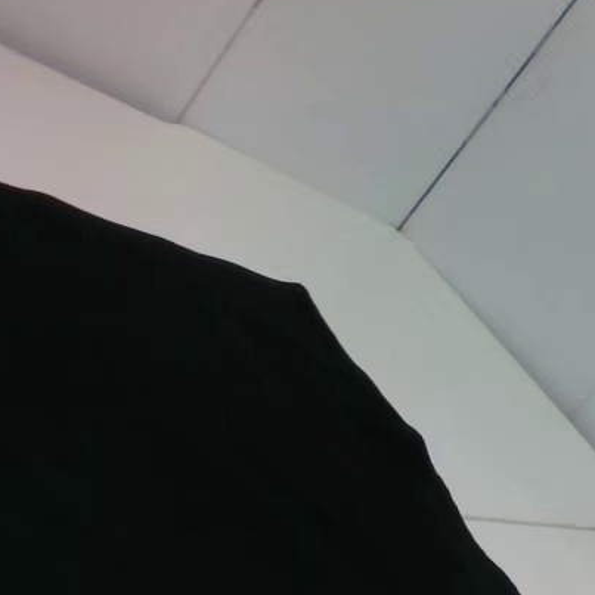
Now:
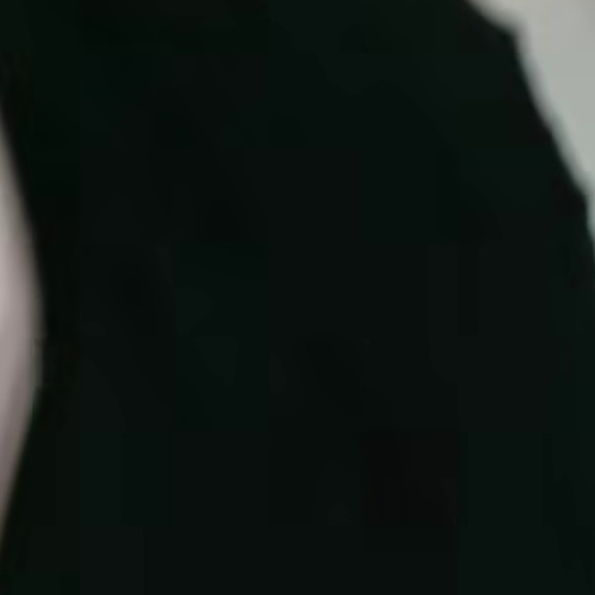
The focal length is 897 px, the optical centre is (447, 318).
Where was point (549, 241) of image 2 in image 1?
[387, 526]
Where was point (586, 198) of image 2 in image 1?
[416, 450]
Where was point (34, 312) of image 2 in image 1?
out of view
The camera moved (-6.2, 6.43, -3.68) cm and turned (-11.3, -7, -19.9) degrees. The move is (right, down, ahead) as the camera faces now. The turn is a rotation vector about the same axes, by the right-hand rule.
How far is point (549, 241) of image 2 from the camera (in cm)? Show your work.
In image 1: (387, 526)
Lens distortion: small
Corrected for the turn = (387, 526) rotated by (11.3, 7, 19.9) degrees = (460, 335)
Parallax in y = 335 − 241 = 94 px
Pixels from centre = 335 − 318 = 17 px
Depth = (focal length × move down − pixels from centre × move ahead) / parallax = (897 × 6.43 − 17 × (-3.68)) / 94 = (5767.71 − (-62.56)) / 94 = 5830.27 / 94 = 62.0 cm
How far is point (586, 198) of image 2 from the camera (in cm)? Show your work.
In image 1: (416, 450)
Lens distortion: small
Corrected for the turn = (416, 450) rotated by (11.3, 7, 19.9) degrees = (511, 276)
Parallax in y = 276 − 198 = 78 px
Pixels from centre = 276 − 318 = -42 px
Depth = (focal length × move down − pixels from centre × move ahead) / parallax = (897 × 6.43 − (-42) × (-3.68)) / 78 = (5767.71 − 154.56) / 78 = 5613.15 / 78 = 72.0 cm
